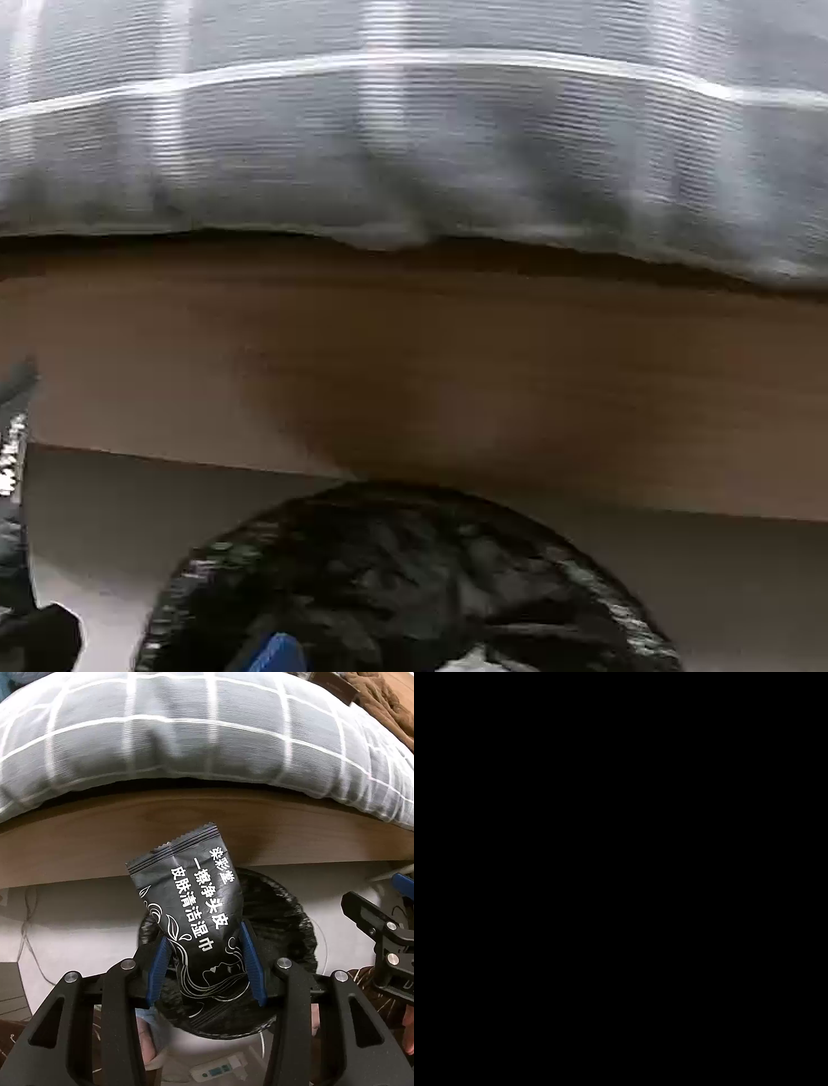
Give me the range from the camera to the spot at [670, 24]. Round it.
around 0.11 meters
When you look at this photo, can you tell me which of the two, the spot at [395, 527] or the spot at [193, 165], is positioned farther away from the camera that took it?
the spot at [395, 527]
How far away from the viewer does the spot at [176, 110] sit? Round it.
around 0.13 meters
